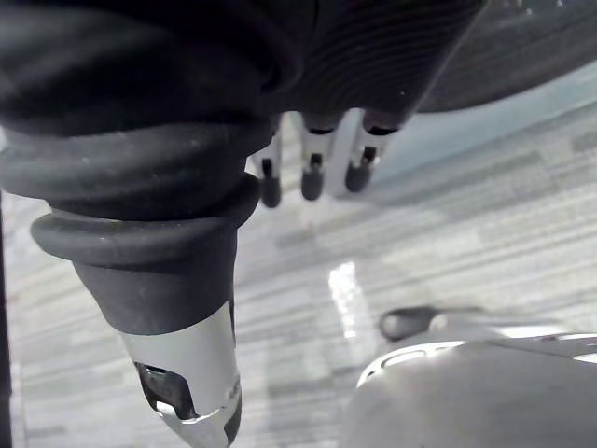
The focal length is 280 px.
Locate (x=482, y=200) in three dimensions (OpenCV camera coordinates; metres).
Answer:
(0.362, -0.065, 0.533)

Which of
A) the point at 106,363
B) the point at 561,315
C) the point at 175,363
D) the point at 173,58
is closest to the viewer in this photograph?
the point at 173,58

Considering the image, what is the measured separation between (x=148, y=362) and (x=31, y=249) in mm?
1204

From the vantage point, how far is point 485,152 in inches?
21.38

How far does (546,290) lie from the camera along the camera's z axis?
47.8cm

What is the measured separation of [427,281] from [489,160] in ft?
0.853

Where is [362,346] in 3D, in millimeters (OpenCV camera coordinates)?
(141, 221, 557)

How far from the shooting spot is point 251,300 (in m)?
0.650

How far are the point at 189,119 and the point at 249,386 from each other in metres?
0.678

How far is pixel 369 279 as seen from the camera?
0.573 m

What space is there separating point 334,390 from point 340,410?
0.118 ft

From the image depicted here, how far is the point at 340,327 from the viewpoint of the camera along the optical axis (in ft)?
1.892

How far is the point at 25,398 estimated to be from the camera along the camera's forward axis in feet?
2.750

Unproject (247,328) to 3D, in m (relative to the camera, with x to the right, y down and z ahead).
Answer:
(-0.098, 0.212, 0.642)

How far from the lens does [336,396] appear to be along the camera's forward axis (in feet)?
1.835

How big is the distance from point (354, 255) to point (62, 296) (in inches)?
34.34

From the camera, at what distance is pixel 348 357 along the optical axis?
0.563 m

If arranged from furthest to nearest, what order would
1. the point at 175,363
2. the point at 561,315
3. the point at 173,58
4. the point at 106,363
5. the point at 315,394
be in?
the point at 106,363
the point at 315,394
the point at 561,315
the point at 175,363
the point at 173,58

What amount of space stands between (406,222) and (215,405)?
1.829ft

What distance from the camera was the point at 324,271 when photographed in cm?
60.6

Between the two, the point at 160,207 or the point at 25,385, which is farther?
the point at 25,385

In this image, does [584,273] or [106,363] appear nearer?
[584,273]

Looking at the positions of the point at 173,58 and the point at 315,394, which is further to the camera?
the point at 315,394
